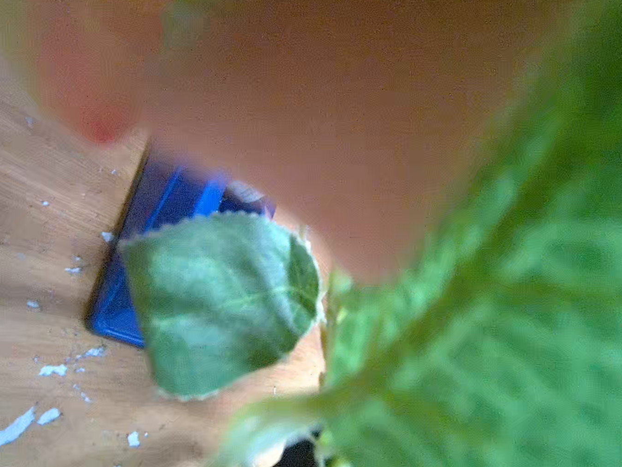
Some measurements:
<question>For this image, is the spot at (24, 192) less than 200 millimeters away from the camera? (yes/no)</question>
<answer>Yes.</answer>
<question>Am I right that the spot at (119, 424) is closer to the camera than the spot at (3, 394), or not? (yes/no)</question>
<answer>No.</answer>
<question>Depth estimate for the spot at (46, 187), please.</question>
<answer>About 146 millimeters.</answer>
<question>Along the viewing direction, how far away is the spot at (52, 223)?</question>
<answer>About 143 millimeters.</answer>
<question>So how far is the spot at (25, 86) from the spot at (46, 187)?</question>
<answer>About 46 millimeters.</answer>
